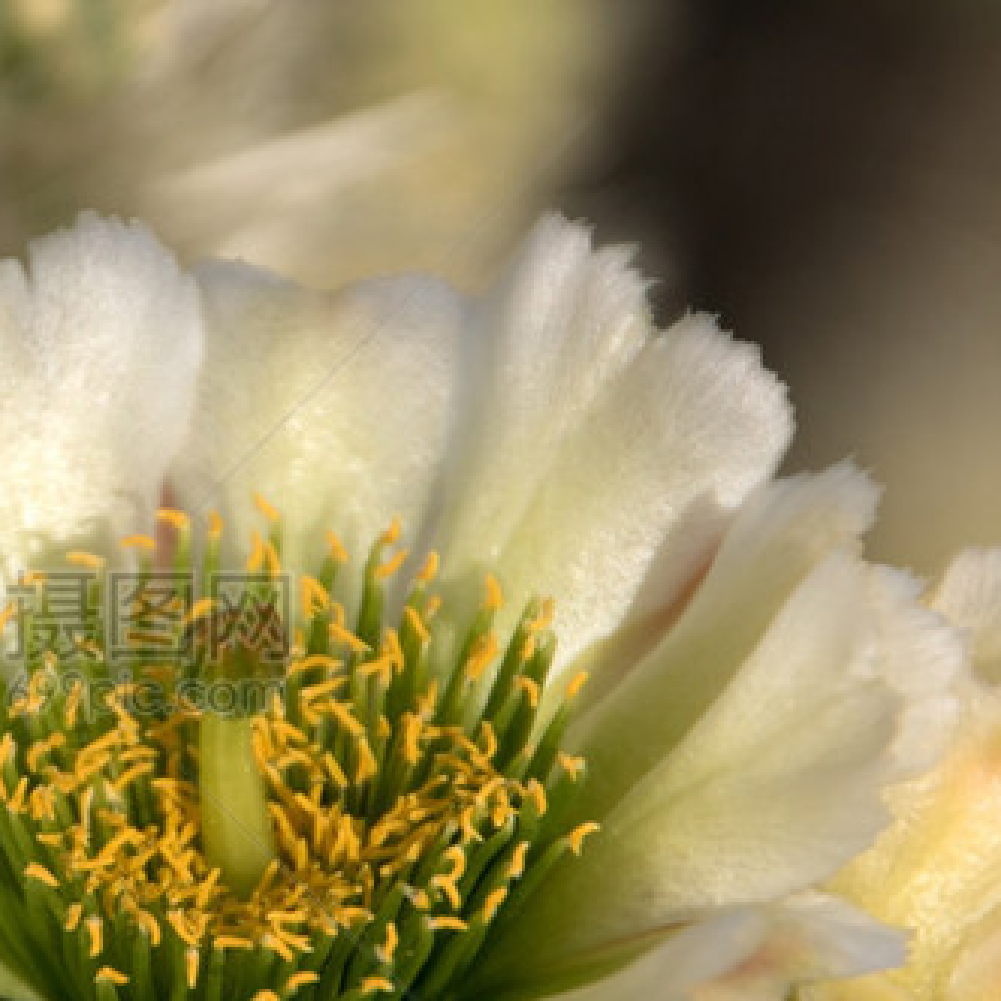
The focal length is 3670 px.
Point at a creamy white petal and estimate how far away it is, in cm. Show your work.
Pixel: (752, 731)
Endpoints: (541, 972), (866, 483)
Apparent span = √((866 − 541)² + (972 − 483)²) = 587 px
True span ≈ 2.4 cm
Depth = focal length × true span / apparent span = 3670 × 2.4 / 587 = 15.0 cm
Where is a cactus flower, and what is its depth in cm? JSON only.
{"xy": [269, 737], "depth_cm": 16.5}
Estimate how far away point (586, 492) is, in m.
0.163
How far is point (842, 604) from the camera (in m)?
0.150
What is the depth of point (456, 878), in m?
0.159
